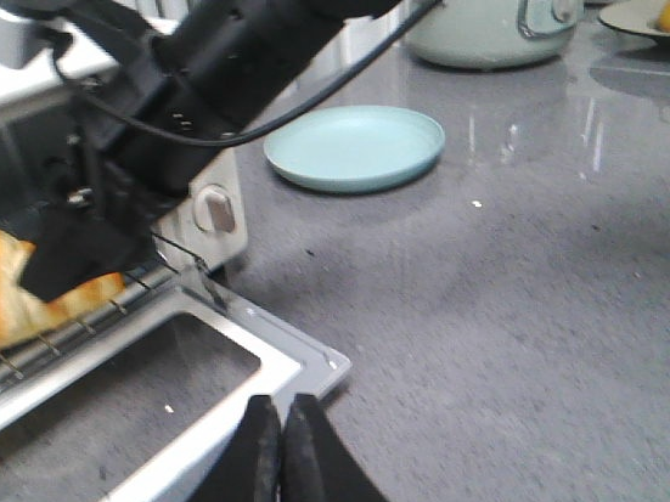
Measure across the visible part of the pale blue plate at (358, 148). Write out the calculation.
Real size ≈ 19.4 cm
Opposite edges: (264, 149), (442, 149)
Size in pixels = 442 - 264 = 178 px
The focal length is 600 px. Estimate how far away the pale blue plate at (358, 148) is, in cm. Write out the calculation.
Distance from the camera = focal length · real size / size in pixels = 600 · 19.4 / 178 = 65.4 cm
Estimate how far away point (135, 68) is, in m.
0.265
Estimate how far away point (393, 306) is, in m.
0.450
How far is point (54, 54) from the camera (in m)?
0.286
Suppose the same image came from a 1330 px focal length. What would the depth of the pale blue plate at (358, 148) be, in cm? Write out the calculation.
Distance from the camera = focal length · real size / size in pixels = 1330 · 19.4 / 178 = 145.0 cm
